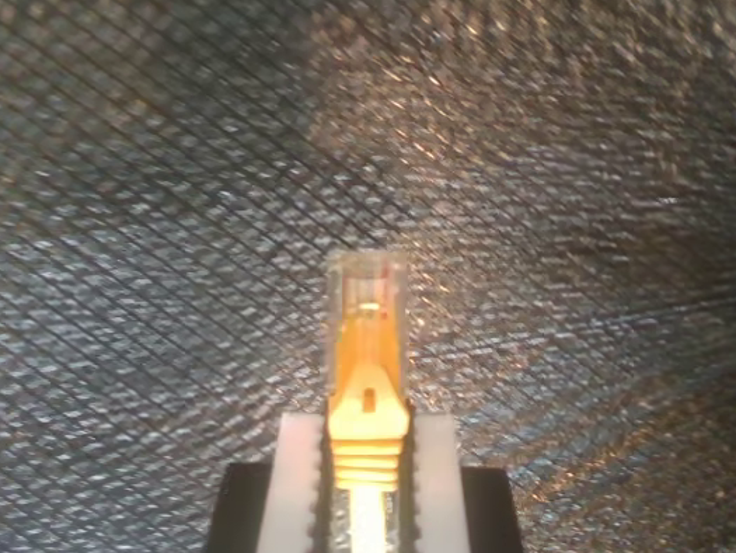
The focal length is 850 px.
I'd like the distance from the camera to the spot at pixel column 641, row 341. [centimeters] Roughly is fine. Around 39 centimeters.
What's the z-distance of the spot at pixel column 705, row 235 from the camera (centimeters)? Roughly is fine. Somewhere near 39 centimeters.
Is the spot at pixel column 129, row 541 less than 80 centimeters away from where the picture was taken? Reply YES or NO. YES
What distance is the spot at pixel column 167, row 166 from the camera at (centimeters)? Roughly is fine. The camera is 37 centimeters from the spot at pixel column 167, row 166.
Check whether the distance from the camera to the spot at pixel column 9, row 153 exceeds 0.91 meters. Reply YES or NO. NO
